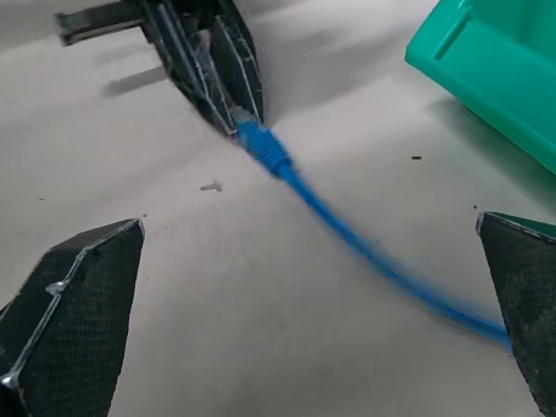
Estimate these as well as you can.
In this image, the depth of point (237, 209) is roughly 17 cm.
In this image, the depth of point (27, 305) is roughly 7 cm.
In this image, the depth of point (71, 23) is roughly 21 cm.
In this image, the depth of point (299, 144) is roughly 20 cm.
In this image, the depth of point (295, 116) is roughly 21 cm.
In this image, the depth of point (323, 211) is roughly 17 cm.
